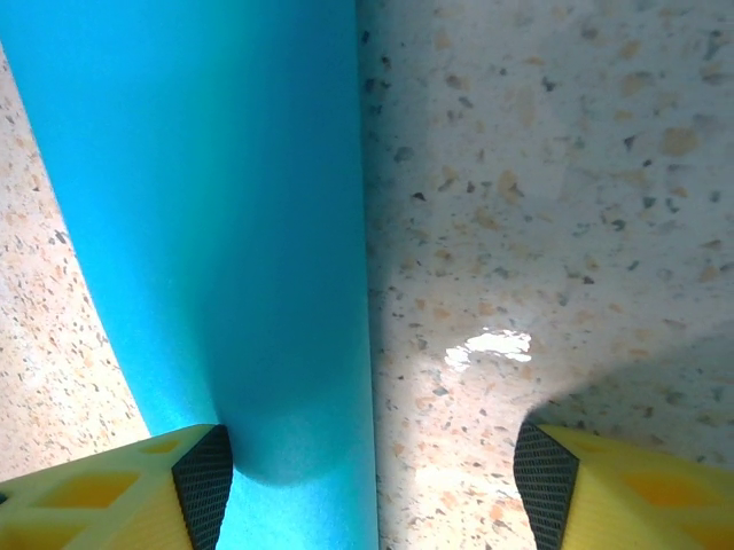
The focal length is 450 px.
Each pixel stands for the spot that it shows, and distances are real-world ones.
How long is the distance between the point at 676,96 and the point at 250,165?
0.062 metres

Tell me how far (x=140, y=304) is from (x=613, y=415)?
91mm

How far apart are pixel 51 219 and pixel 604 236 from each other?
15.7 cm

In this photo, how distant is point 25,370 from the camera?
19.3 cm

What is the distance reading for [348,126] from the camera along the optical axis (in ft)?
0.248

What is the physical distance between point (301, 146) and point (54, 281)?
0.432ft

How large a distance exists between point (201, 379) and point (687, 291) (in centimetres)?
8.7

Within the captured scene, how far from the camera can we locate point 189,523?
0.075 m

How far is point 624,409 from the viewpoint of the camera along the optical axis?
8.1 cm

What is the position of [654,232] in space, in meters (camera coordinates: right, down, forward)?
(0.044, -0.007, 0.069)

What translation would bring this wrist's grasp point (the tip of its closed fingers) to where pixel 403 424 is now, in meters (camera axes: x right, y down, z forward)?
(0.007, 0.000, 0.013)

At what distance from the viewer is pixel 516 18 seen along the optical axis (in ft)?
0.219

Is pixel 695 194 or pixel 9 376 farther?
pixel 9 376

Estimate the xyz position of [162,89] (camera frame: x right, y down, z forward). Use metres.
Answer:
(-0.031, -0.028, 0.066)

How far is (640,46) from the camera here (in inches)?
2.42

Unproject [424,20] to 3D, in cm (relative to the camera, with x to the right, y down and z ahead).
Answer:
(0.9, -4.2, 7.2)

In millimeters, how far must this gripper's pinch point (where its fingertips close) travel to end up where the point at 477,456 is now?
24

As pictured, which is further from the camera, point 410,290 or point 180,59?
point 410,290

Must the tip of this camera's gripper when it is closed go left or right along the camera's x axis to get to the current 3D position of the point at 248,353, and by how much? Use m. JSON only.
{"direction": "left", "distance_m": 0.024}

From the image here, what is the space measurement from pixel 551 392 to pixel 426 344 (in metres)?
0.026

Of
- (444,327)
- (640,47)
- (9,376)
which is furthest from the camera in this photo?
(9,376)

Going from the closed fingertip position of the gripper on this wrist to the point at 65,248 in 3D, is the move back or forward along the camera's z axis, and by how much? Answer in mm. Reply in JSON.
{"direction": "forward", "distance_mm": 51}

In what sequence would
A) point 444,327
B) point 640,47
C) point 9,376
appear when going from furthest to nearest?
point 9,376
point 444,327
point 640,47

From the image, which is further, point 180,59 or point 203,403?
point 203,403

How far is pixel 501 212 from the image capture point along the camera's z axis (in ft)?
0.256

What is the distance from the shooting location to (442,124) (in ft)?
0.253

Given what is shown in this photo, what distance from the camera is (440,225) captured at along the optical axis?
3.31 inches
